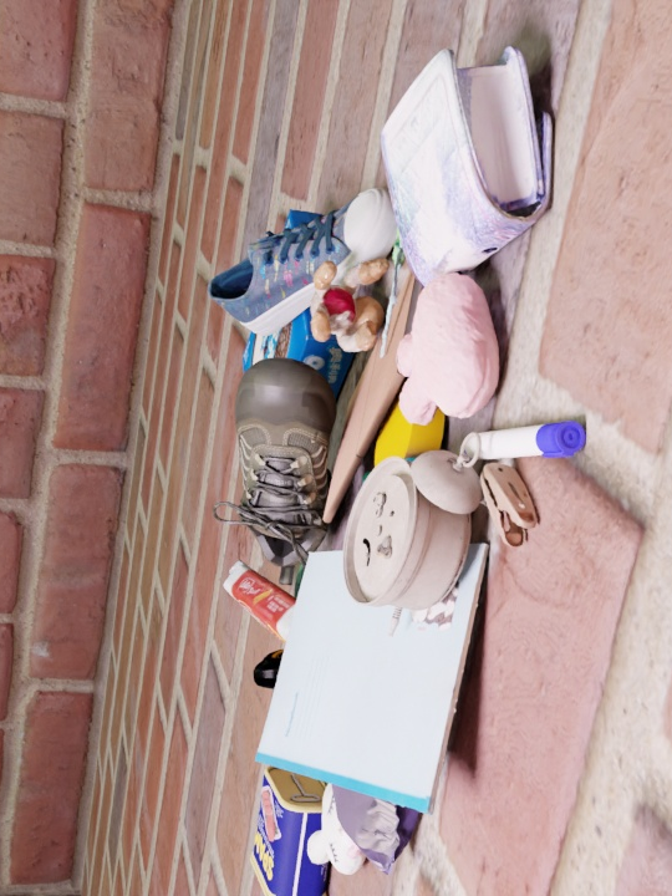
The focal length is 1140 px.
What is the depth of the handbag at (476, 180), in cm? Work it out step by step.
Endpoints: (447, 50), (447, 273)
Actual span ≈ 15.5 cm
Apparent span = 273 - 50 = 223 px
Depth = focal length × actual span / apparent span = 1140 × 15.5 / 223 = 79.2 cm
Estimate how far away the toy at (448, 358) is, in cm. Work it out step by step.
Endpoints: (449, 273), (449, 417)
Actual span ≈ 10.1 cm
Apparent span = 417 - 273 = 144 px
Depth = focal length × actual span / apparent span = 1140 × 10.1 / 144 = 80.0 cm
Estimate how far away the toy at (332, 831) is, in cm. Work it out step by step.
Endpoints: (326, 786), (362, 867)
Actual span ≈ 7.5 cm
Apparent span = √((362 - 326)² + (867 - 786)²) = 89 px
Depth = focal length × actual span / apparent span = 1140 × 7.5 / 89 = 96.1 cm
